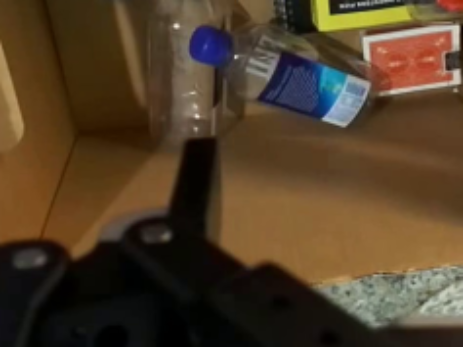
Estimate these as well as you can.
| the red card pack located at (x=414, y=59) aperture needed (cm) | 8.7 |
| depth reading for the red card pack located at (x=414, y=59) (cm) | 67.8 |
